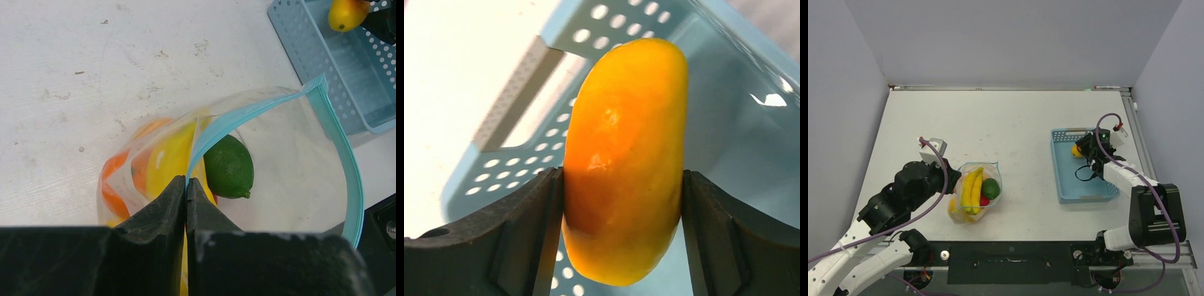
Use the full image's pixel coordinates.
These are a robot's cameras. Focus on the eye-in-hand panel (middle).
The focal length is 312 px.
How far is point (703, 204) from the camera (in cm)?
10.3
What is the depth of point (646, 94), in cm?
12.1
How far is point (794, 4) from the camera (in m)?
0.168
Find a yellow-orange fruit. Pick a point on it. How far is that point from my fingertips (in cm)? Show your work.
Where the fingertips would meet: at (622, 175), depth ≈ 14.9 cm
Yellow-orange fruit: at (624, 158), depth ≈ 12.0 cm
Forward = object depth − fingertip depth = 12.0 − 14.9 = -2.9 cm
Right of the fingertips ≈ 0.2 cm
Down from the fingertips ≈ -1.0 cm
Straight-line distance = √(forward² + right² + down²) = √((-2.9)² + 0.2² + (-1.0)²) = 3.1 cm
